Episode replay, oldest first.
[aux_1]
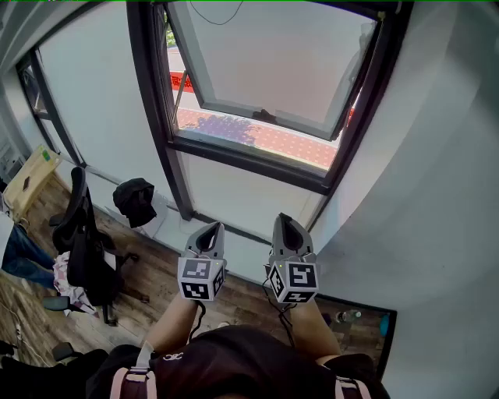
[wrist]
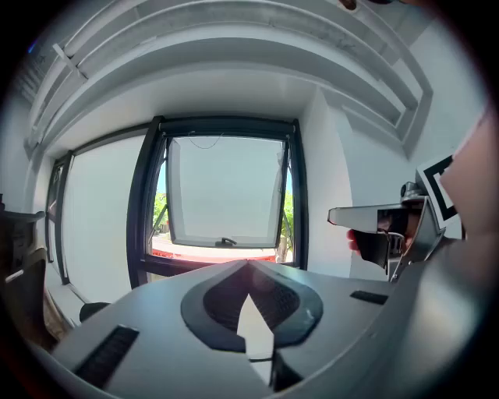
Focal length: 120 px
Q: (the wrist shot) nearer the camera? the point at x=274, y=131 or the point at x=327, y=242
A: The point at x=327, y=242.
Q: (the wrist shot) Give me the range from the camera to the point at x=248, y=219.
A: 32.2 inches.
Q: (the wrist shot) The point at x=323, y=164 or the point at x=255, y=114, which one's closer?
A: The point at x=323, y=164.
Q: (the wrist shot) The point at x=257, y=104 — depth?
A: 21.8 inches.
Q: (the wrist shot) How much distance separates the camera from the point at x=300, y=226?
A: 22.0 inches.
